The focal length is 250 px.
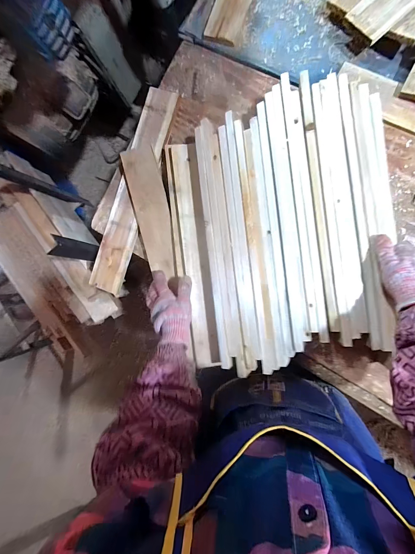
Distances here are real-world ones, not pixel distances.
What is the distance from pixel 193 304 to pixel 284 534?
1.371 feet

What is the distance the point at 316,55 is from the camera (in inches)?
22.35

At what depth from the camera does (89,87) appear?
0.839m

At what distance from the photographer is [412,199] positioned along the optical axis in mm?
521

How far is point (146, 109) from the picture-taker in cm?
61.1

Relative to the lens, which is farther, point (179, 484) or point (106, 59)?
point (106, 59)

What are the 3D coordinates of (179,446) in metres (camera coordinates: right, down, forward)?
(-0.040, 0.244, 0.363)

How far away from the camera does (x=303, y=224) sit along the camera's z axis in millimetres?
485

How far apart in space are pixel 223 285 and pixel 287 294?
0.127 m

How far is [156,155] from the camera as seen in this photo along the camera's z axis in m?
0.605

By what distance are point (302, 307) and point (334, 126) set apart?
0.349 metres

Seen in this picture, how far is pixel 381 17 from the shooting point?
0.495m

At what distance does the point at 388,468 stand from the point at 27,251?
1077 millimetres

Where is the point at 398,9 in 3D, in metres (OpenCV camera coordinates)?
(0.371, -0.518, 0.488)

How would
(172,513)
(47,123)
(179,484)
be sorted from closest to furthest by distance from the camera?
(172,513) < (179,484) < (47,123)

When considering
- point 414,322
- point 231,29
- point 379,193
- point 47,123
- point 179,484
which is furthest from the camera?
point 47,123

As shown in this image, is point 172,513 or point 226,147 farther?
point 226,147

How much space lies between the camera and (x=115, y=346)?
1.348 meters

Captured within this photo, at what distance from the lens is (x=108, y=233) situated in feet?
2.043

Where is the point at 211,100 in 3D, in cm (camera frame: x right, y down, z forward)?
(1.0, -41.9, 59.7)

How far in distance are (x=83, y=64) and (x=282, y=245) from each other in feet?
2.823

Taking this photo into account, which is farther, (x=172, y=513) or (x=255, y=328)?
(x=255, y=328)

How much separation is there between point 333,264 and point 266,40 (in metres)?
0.549
